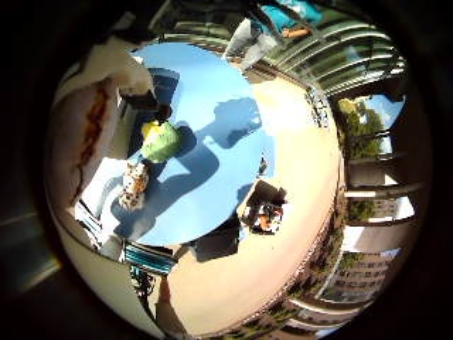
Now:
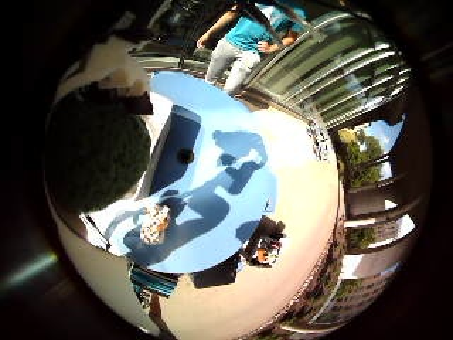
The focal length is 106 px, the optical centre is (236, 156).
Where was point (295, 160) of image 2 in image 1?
[293, 126]
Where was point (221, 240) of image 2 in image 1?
[213, 198]
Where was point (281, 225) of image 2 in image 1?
[282, 192]
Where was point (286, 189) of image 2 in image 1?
[285, 154]
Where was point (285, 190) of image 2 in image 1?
[284, 155]
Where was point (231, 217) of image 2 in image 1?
[221, 172]
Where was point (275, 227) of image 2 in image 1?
[276, 193]
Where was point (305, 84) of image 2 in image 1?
[299, 47]
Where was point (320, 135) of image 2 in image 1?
[319, 102]
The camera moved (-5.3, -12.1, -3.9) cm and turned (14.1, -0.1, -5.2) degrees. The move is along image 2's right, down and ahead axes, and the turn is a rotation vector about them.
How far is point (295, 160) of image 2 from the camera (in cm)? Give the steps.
Match in image 1: (293, 126)
Lens distortion: too large to triangulate
Estimated depth ≈ 247.3 cm
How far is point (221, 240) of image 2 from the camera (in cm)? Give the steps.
Match in image 1: (213, 198)
Lens distortion: too large to triangulate
Estimated depth ≈ 41.6 cm
